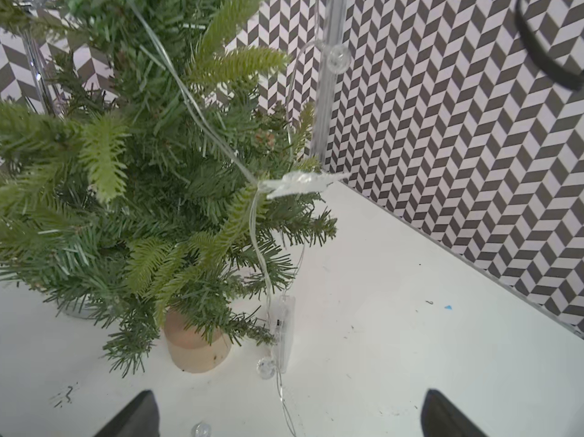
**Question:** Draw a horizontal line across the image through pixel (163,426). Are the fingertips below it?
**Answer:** No.

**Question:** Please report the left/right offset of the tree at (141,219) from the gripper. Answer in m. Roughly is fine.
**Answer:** Left by 0.07 meters.

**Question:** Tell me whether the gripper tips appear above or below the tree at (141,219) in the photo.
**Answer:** Below.

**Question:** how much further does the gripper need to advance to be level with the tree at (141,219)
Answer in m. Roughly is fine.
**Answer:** About 0.11 meters.

